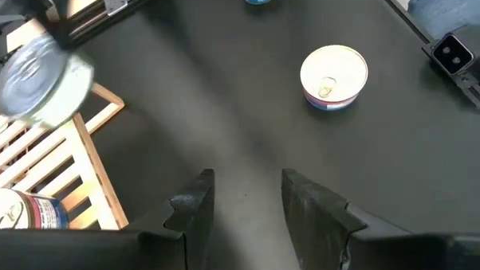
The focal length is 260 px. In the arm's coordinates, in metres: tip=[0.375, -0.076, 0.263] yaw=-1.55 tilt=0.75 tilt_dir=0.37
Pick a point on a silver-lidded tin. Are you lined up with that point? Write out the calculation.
Silver-lidded tin: pixel (45, 79)
Spot straight below the gripper: (296, 211)
Gap right in the image ≈ -0.179 m
Gap up in the image ≈ 0.098 m
Image right, in the arm's axes = (cos(yaw), sin(yaw)) = (cos(-1.55), sin(-1.55)) = (0.021, -1.000)
Image up, in the arm's axes = (-sin(yaw), cos(yaw)) = (1.000, 0.021)
Move = gap right · image right + gap up · image up = -0.179 · (0.021, -1.000) + 0.098 · (1.000, 0.021) = (0.094, 0.181) m
Target = tip + move = (0.375, -0.076) + (0.094, 0.181) = (0.469, 0.105) m
Length of the move = √(0.094² + 0.181²) = 0.204 m
Lined up (within 0.02 m)? 0.204 ≥ 0.02, so no
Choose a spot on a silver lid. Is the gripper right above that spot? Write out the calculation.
Silver lid: pixel (27, 80)
Spot straight below the gripper: (296, 211)
Gap right in the image ≈ -0.202 m
Gap up in the image ≈ 0.101 m
Image right, in the arm's axes = (cos(yaw), sin(yaw)) = (cos(-1.55), sin(-1.55)) = (0.021, -1.000)
Image up, in the arm's axes = (-sin(yaw), cos(yaw)) = (1.000, 0.021)
Move = gap right · image right + gap up · image up = -0.202 · (0.021, -1.000) + 0.101 · (1.000, 0.021) = (0.097, 0.204) m
Target = tip + move = (0.375, -0.076) + (0.097, 0.204) = (0.472, 0.128) m
Length of the move = √(0.097² + 0.204²) = 0.226 m
Lined up (within 0.02 m)? 0.226 ≥ 0.02, so no
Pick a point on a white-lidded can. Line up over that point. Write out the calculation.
White-lidded can: pixel (333, 68)
Spot straight below the gripper: (296, 211)
Gap right in the image ≈ 0.070 m
Gap up in the image ≈ 0.181 m
Image right, in the arm's axes = (cos(yaw), sin(yaw)) = (cos(-1.55), sin(-1.55)) = (0.021, -1.000)
Image up, in the arm's axes = (-sin(yaw), cos(yaw)) = (1.000, 0.021)
Move = gap right · image right + gap up · image up = 0.070 · (0.021, -1.000) + 0.181 · (1.000, 0.021) = (0.182, -0.066) m
Target = tip + move = (0.375, -0.076) + (0.182, -0.066) = (0.557, -0.142) m
Length of the move = √(0.182² + (-0.066)²) = 0.194 m
Lined up before the move (within 0.02 m)? 0.194 ≥ 0.02, so no
